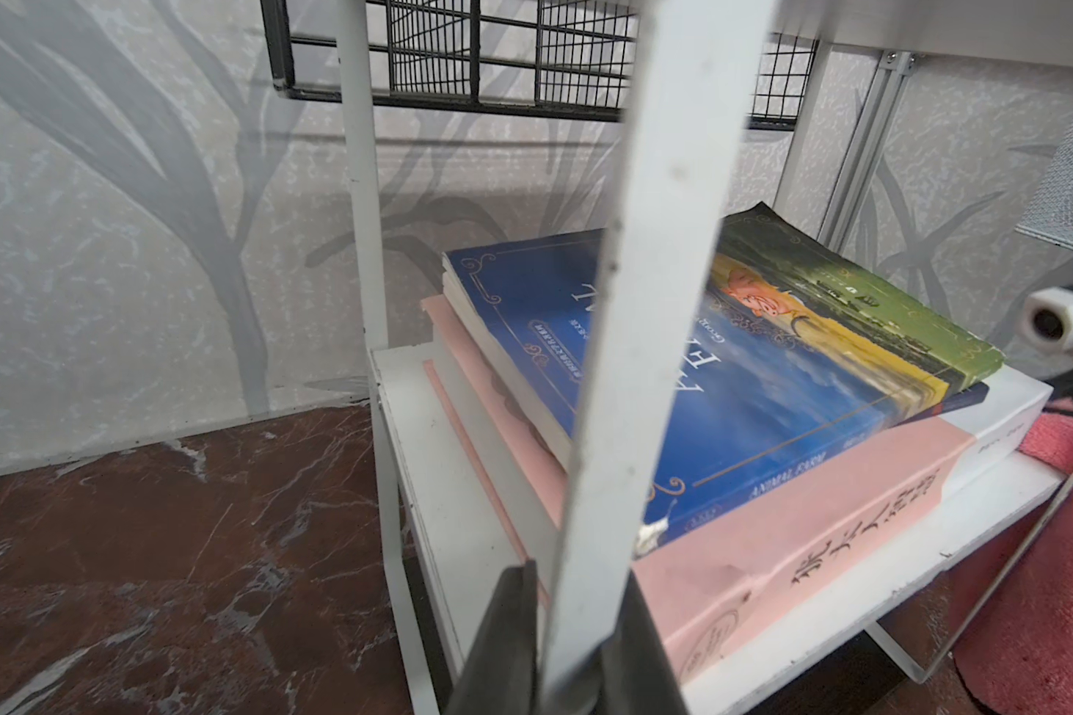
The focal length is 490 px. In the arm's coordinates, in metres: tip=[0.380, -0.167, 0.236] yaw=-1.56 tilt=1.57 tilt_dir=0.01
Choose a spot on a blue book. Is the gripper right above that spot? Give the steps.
Blue book: at (818, 356)
Spot straight below the gripper: below the picture
Offset right in the picture ~ 0.105 m
Offset up in the picture ~ 0.109 m
Picture right, in the arm's axes = (cos(yaw), sin(yaw)) = (cos(-1.56), sin(-1.56)) = (0.011, -1.000)
Picture up, in the arm's axes = (-sin(yaw), cos(yaw)) = (1.000, 0.011)
Move = offset right * picture right + offset up * picture up = 0.105 * (0.011, -1.000) + 0.109 * (1.000, 0.011) = (0.110, -0.104) m
Goal = tip + move = (0.380, -0.167) + (0.110, -0.104) = (0.490, -0.271) m
Distance to move = sqrt(0.110**2 + (-0.104)**2) = 0.151 m
Lined up (within 0.02 m)? 0.151 >= 0.02, so no
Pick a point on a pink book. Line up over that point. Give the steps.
Pink book: at (730, 576)
Spot straight below the gripper: below the picture
Offset right in the picture ~ 0.047 m
Offset up in the picture ~ 0.025 m
Picture right, in the arm's axes = (cos(yaw), sin(yaw)) = (cos(-1.56), sin(-1.56)) = (0.011, -1.000)
Picture up, in the arm's axes = (-sin(yaw), cos(yaw)) = (1.000, 0.011)
Move = offset right * picture right + offset up * picture up = 0.047 * (0.011, -1.000) + 0.025 * (1.000, 0.011) = (0.026, -0.047) m
Goal = tip + move = (0.380, -0.167) + (0.026, -0.047) = (0.406, -0.214) m
Distance to move = sqrt(0.026**2 + (-0.047)**2) = 0.054 m
Already lined up (within 0.02 m)? 0.054 >= 0.02, so no
